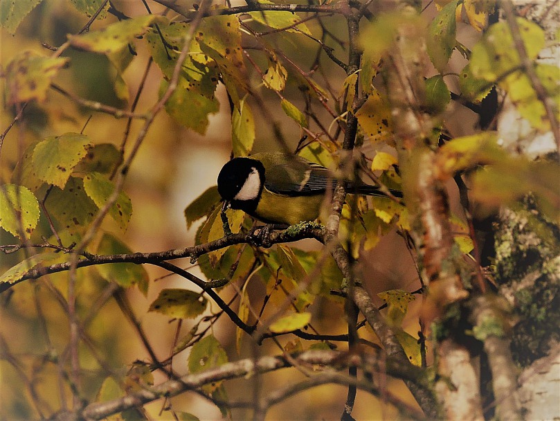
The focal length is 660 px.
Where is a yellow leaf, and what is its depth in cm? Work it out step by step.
Position in the image: (376, 119)
Endpoints: (370, 94), (381, 141)
Apparent size = √((381 - 370)² + (141 - 94)²) = 48 px
Actual size ≈ 3.1 cm
Depth = focal length · actual size / apparent size = 660 · 3.1 / 48 = 42.6 cm
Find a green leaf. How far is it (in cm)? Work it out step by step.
Position in the image: (114, 34)
Endpoints: (73, 46), (164, 19)
Apparent size = √((164 - 73)² + (46 - 19)²) = 95 px
Actual size ≈ 5.1 cm
Depth = focal length · actual size / apparent size = 660 · 5.1 / 95 = 35.4 cm
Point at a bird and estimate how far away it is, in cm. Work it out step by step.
Position in the image: (281, 187)
Endpoints: (217, 183), (401, 194)
Apparent size = √((401 - 217)² + (194 - 183)²) = 184 px
Actual size ≈ 14.3 cm
Depth = focal length · actual size / apparent size = 660 · 14.3 / 184 = 51.3 cm
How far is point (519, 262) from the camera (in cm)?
38.7
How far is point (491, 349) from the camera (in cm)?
34.5
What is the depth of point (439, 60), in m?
0.414
